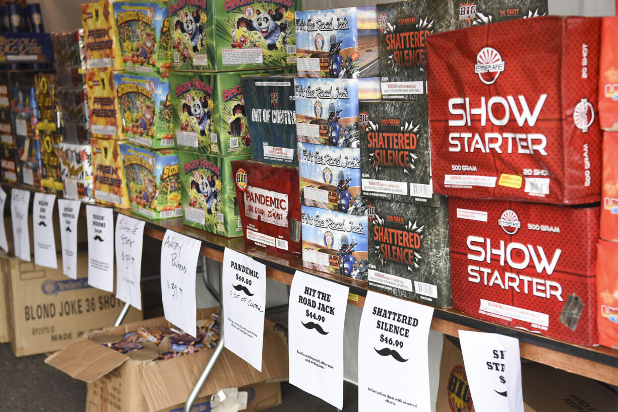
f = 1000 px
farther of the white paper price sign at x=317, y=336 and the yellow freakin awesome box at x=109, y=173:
the yellow freakin awesome box
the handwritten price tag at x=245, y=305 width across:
0.3 feet
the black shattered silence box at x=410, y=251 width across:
0.7 feet
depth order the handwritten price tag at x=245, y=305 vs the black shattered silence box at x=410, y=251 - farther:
the handwritten price tag
